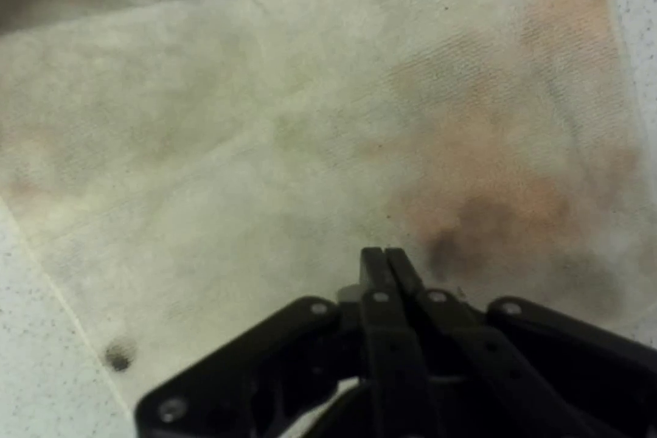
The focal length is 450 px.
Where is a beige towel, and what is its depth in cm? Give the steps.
Position in the image: (215, 140)
Edge pixels: (8, 207), (632, 102)
Size in pixels = √((632 − 8)² + (207 − 102)²) = 633 px
Physical size ≈ 30.2 cm
Depth = focal length × physical size / size in pixels = 450 × 30.2 / 633 = 21.5 cm
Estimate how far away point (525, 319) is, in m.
0.115
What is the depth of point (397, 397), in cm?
8.1
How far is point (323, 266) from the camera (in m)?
0.224
